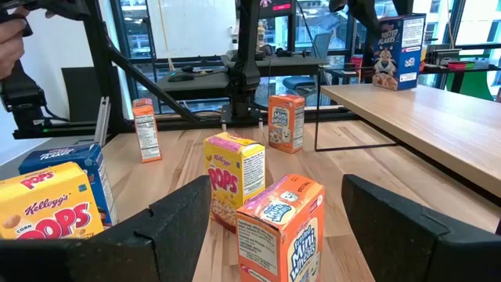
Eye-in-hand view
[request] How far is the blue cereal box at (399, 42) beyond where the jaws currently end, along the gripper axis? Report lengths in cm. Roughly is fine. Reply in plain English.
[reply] The approach-axis offset between the TCP and the blue cereal box at (399, 42) is 36 centimeters.
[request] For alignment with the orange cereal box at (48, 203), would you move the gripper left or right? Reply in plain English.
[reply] In this image, the orange cereal box at (48, 203) sits on the gripper's left.
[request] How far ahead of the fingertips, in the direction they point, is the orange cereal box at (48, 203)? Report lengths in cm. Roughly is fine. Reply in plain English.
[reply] For the fingertips to be even with the orange cereal box at (48, 203), the arm must advance 11 centimeters.
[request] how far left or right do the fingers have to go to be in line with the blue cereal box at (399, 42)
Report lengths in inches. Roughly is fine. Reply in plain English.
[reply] Centering the tool tip on the blue cereal box at (399, 42) calls for a sideways translation of 9 inches right.
